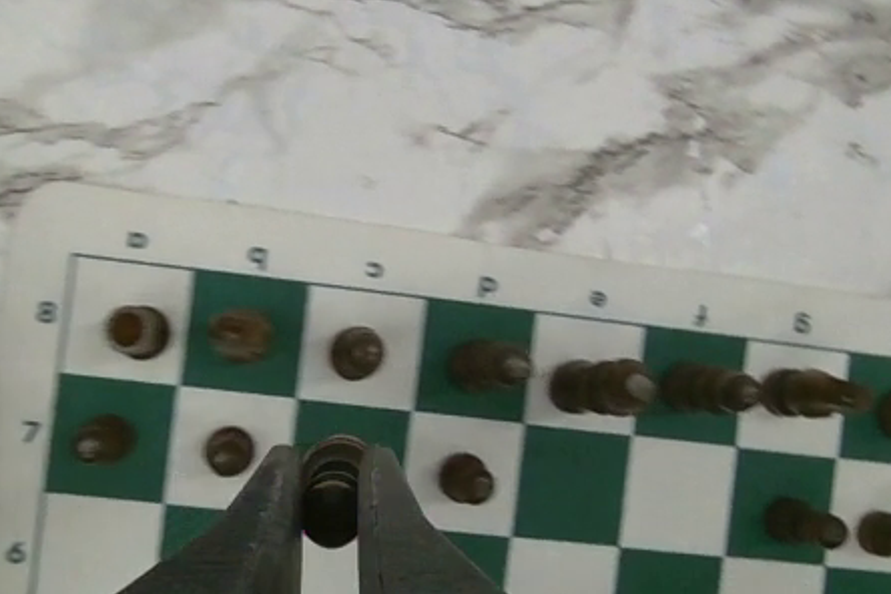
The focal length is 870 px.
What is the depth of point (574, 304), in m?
0.287
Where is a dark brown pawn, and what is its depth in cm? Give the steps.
Pixel: (795, 524)
Edges: (764, 516), (846, 529)
Span in the image = sqrt((846 - 764)^2 + (529 - 516)^2) = 83 px
Actual span: about 2.6 cm
Distance from the camera = focal length * actual span / span in the image = 870 * 2.6 / 83 = 27.3 cm
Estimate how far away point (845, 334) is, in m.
0.298
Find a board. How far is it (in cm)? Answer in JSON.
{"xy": [665, 550], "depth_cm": 28.8}
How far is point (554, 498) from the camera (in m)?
0.285
